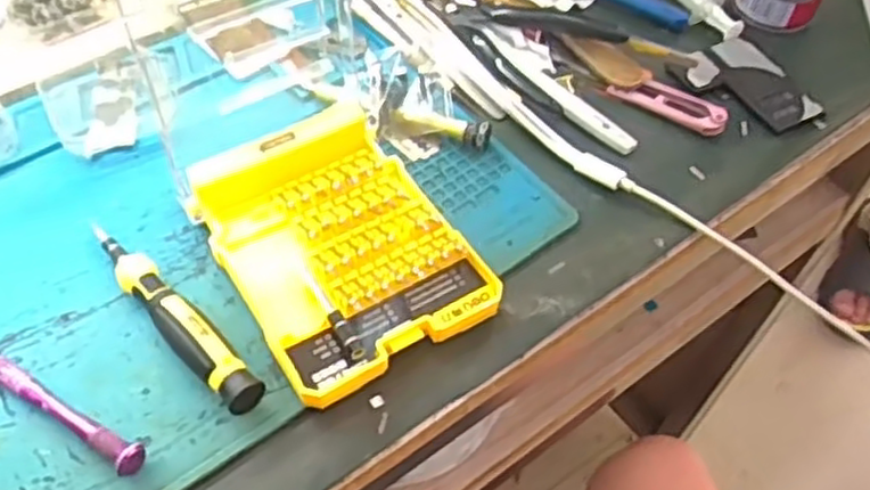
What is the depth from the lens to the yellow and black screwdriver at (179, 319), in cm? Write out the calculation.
Edge pixels: (92, 224), (256, 406)
True size across the view ~ 11.1 cm
Apparent size = sqrt((256 - 92)**2 + (406 - 224)**2) = 245 px
Focal length ~ 830 px
Distance = focal length * true size / apparent size = 830 * 11.1 / 245 = 37.6 cm
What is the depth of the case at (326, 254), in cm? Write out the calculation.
Edge pixels: (245, 143), (383, 373)
True size across the view ~ 12.9 cm
Apparent size = sqrt((383 - 245)**2 + (373 - 143)**2) = 268 px
Distance = focal length * true size / apparent size = 830 * 12.9 / 268 = 40.0 cm
